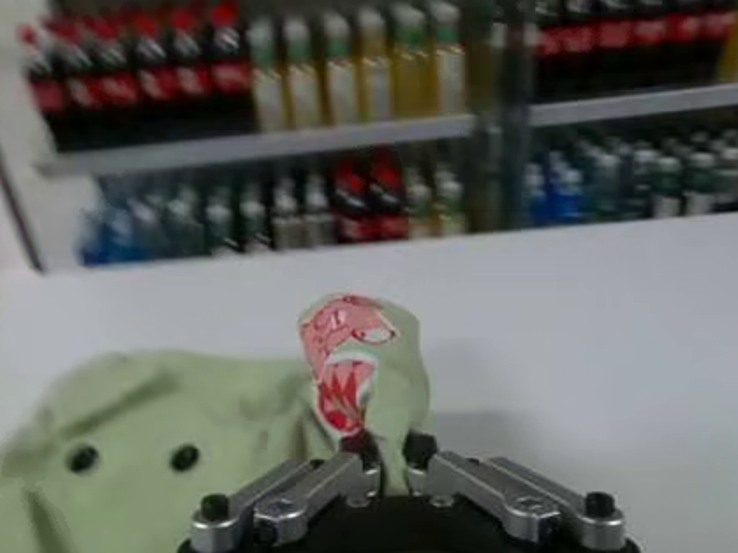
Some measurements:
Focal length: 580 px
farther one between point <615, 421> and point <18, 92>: Point <18, 92>
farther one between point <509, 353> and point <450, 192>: Point <450, 192>
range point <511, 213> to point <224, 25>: 67cm
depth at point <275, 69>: 114cm
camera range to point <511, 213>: 122cm
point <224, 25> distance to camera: 111cm
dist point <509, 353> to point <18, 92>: 151cm
